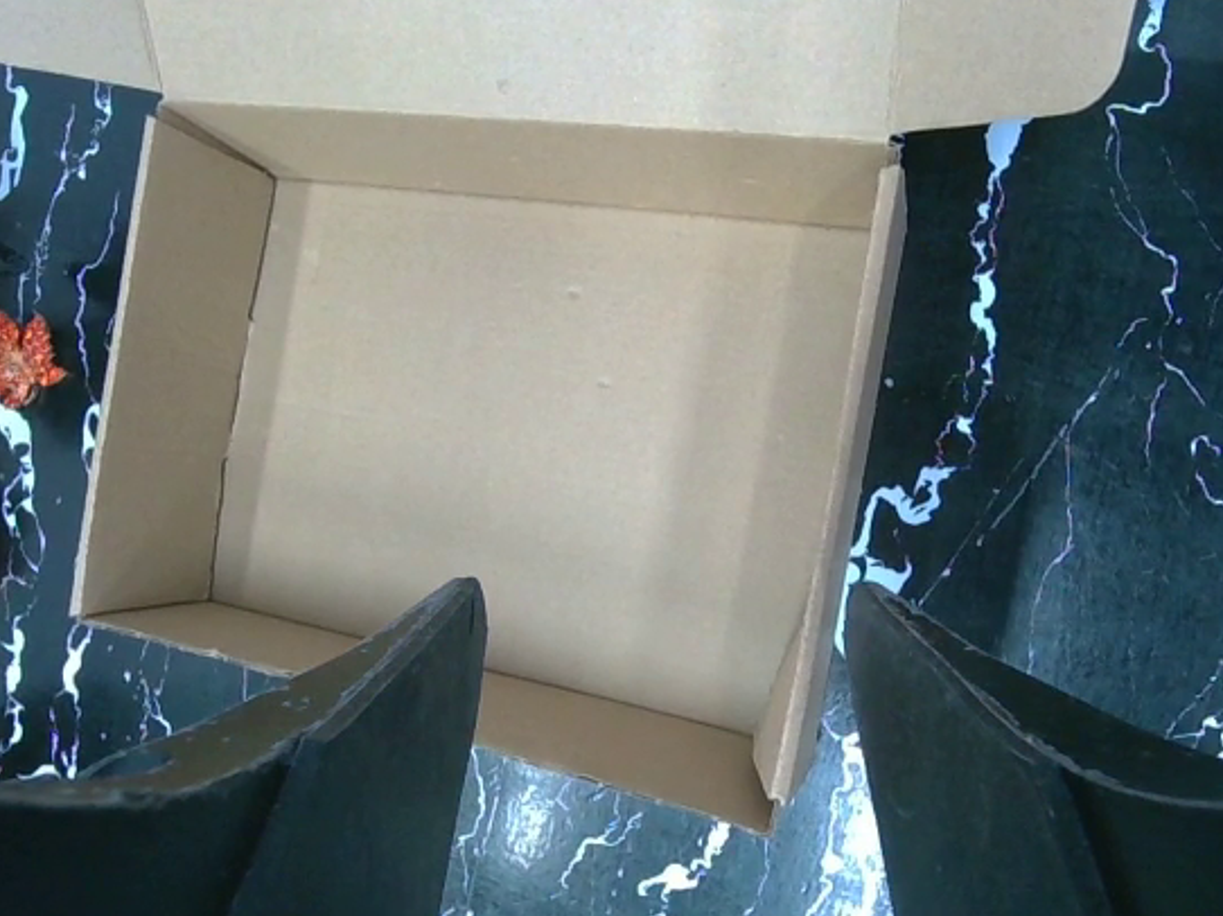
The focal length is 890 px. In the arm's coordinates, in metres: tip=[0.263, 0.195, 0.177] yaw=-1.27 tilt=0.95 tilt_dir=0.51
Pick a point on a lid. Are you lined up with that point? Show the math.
Lid: at (867, 37)
Spot straight below the gripper: (801, 565)
Offset right in the picture ≈ 0.030 m
Offset up in the picture ≈ 0.141 m
Picture right, in the arm's axes = (cos(yaw), sin(yaw)) = (cos(-1.27), sin(-1.27)) = (0.296, -0.955)
Picture up, in the arm's axes = (-sin(yaw), cos(yaw)) = (0.955, 0.296)
Move = offset right × picture right + offset up × picture up = 0.030 × (0.296, -0.955) + 0.141 × (0.955, 0.296) = (0.144, 0.013) m
Target = tip + move = (0.263, 0.195) + (0.144, 0.013) = (0.407, 0.208) m
Distance to move = √(0.144² + 0.013²) = 0.145 m
Lined up (within 0.02 m)? 0.145 ≥ 0.02, so no
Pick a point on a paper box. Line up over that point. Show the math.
Paper box: at (520, 226)
Spot straight below the gripper: (801, 565)
Offset right in the picture ≈ -0.103 m
Offset up in the picture ≈ 0.127 m
Picture right, in the arm's axes = (cos(yaw), sin(yaw)) = (cos(-1.27), sin(-1.27)) = (0.296, -0.955)
Picture up, in the arm's axes = (-sin(yaw), cos(yaw)) = (0.955, 0.296)
Move = offset right × picture right + offset up × picture up = -0.103 × (0.296, -0.955) + 0.127 × (0.955, 0.296) = (0.091, 0.136) m
Target = tip + move = (0.263, 0.195) + (0.091, 0.136) = (0.354, 0.331) m
Distance to move = √(0.091² + 0.136²) = 0.164 m
Lined up before moving (within 0.02 m)? 0.164 ≥ 0.02, so no
